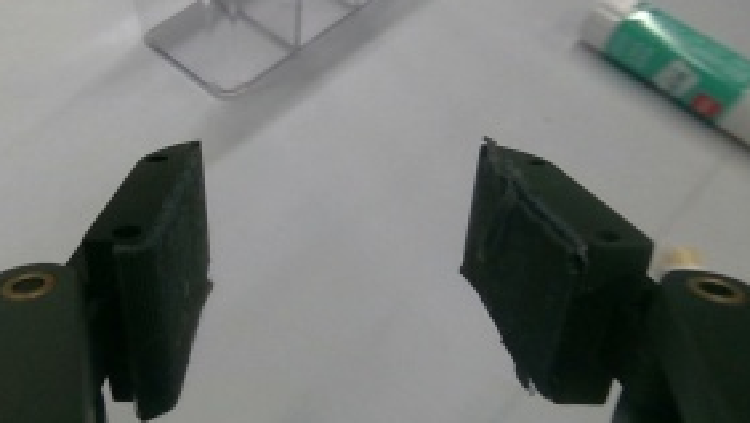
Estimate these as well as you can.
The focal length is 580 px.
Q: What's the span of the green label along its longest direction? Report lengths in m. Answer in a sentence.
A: I'd guess 0.054 m.
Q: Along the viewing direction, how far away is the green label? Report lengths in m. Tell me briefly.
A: Roughly 0.229 m.
